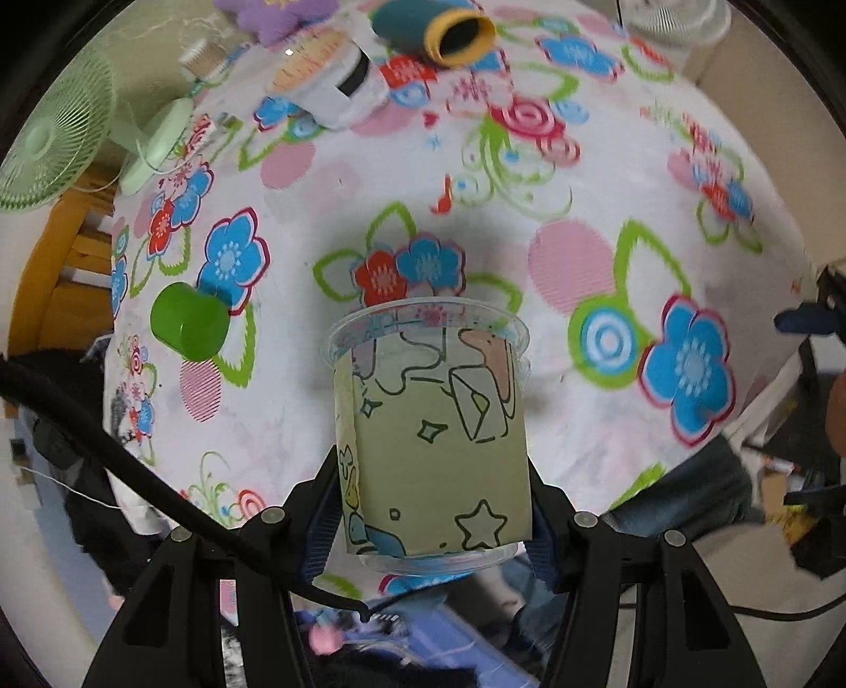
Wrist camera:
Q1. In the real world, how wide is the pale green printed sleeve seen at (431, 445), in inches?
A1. 2.1 inches

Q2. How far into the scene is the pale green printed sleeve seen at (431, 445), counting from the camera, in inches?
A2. Estimated at 3.0 inches.

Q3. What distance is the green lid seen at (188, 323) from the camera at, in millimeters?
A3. Roughly 178 millimeters from the viewpoint.

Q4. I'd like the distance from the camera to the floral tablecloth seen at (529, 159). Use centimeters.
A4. Roughly 17.8 centimeters from the viewpoint.

